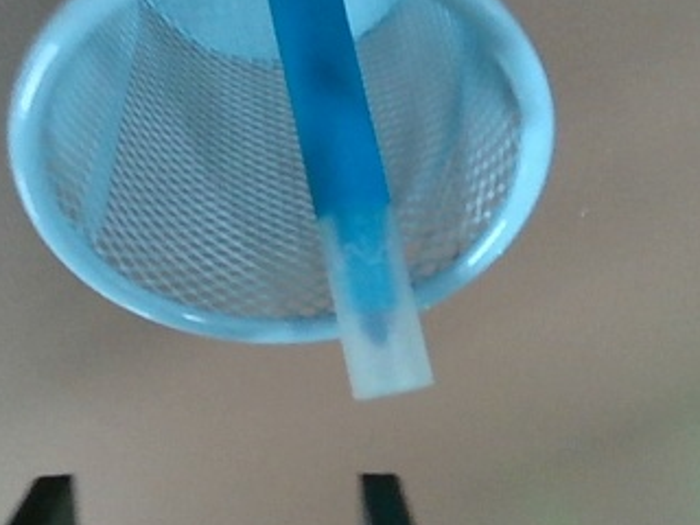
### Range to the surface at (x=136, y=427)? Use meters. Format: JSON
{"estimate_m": 0.364}

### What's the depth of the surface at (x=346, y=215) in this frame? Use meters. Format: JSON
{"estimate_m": 0.167}

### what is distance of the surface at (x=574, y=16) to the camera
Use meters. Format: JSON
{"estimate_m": 0.232}

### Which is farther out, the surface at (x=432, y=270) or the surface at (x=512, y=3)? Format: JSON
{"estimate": "surface at (x=512, y=3)"}

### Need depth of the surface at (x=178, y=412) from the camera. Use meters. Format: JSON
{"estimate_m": 0.358}

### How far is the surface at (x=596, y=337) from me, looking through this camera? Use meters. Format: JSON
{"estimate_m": 0.335}

